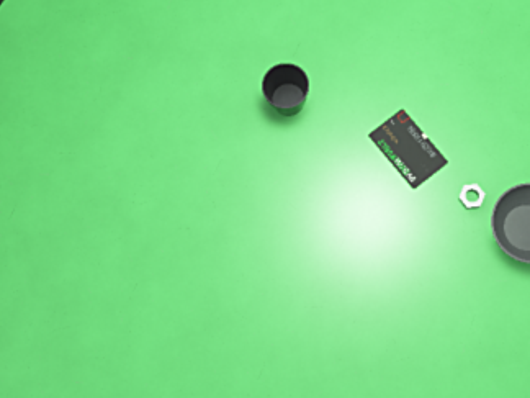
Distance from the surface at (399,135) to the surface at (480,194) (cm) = 12
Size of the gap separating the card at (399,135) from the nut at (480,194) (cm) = 3
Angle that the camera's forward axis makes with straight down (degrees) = 14
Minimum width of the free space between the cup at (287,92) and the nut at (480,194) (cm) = 21
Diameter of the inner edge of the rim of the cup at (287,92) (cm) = 5
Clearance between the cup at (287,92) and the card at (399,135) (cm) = 8
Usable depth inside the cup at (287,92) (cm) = 5
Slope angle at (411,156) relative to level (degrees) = 0
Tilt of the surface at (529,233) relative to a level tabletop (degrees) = 0
